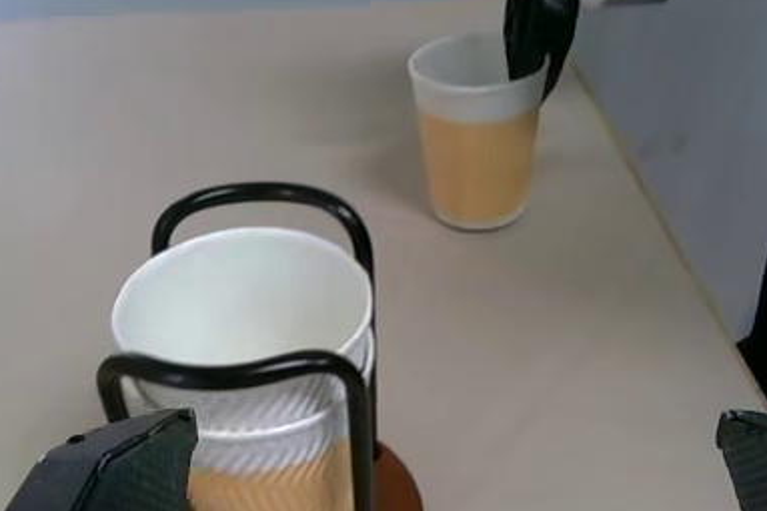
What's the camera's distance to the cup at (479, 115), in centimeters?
36.8 cm

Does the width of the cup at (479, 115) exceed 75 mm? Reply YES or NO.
NO

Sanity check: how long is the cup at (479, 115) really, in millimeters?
99 mm

